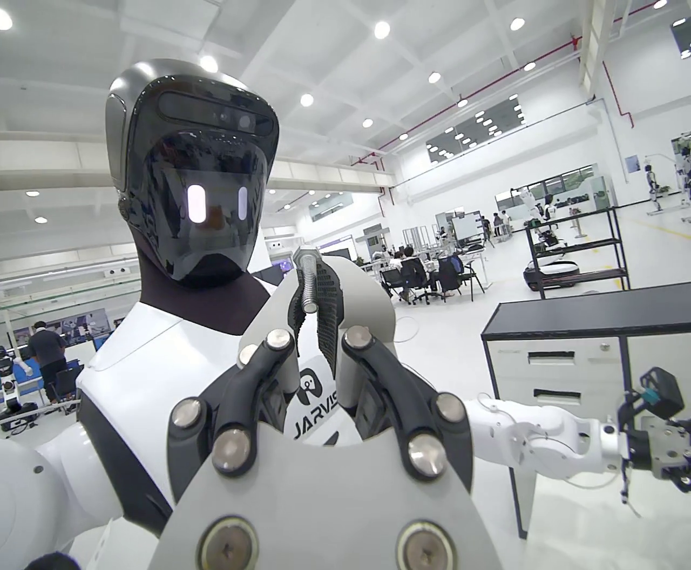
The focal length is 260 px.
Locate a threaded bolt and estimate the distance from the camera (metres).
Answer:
(306, 280), 0.126 metres

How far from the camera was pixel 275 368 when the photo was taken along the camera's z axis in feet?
0.268

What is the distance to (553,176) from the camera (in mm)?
5784

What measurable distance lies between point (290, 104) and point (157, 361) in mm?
5720

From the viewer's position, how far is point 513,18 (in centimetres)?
393.3

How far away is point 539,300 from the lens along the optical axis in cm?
102.4

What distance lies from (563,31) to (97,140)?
28.299ft

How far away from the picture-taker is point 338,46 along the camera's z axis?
390.4cm

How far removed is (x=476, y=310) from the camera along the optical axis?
3.805m

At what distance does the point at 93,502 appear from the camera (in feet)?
0.636

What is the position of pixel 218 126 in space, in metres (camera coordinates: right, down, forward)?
(-0.110, -0.141, 0.242)

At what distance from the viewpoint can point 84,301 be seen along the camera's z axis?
525.8 cm

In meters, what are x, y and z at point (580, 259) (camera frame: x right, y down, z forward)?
(3.471, -0.207, 3.405)

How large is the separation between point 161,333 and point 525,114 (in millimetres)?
8536

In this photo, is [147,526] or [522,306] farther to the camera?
[522,306]

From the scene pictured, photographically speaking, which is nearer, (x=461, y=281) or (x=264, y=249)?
(x=461, y=281)

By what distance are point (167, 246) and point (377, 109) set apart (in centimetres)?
657.2
